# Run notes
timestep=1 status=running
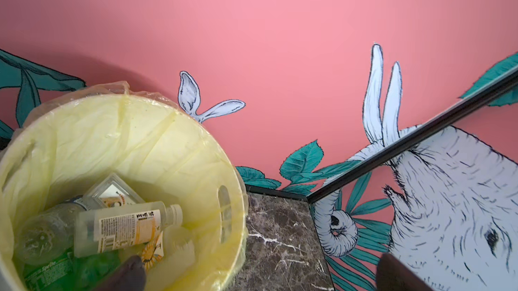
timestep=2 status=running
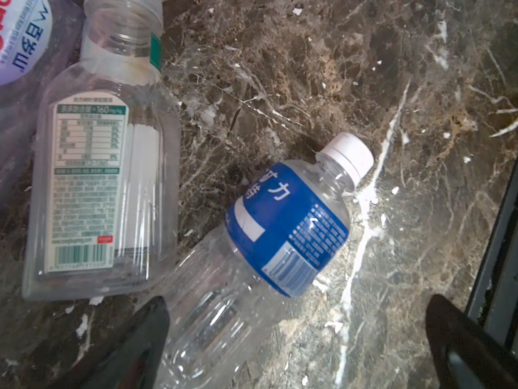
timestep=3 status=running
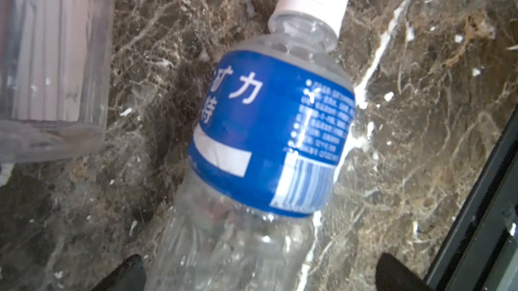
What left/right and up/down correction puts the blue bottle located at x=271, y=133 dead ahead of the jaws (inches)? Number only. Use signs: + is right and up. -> [0.2, 2.1]
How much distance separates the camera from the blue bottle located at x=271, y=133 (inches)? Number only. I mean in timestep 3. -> 3.0
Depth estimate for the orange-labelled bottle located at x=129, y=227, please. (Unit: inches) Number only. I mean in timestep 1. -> 14.2
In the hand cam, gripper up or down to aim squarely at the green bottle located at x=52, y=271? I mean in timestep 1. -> down
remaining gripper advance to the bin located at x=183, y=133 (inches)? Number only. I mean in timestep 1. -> 11.3
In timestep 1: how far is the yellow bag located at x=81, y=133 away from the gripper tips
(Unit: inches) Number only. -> 13.0
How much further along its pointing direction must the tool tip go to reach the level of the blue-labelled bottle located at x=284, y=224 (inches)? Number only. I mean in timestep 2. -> 1.7
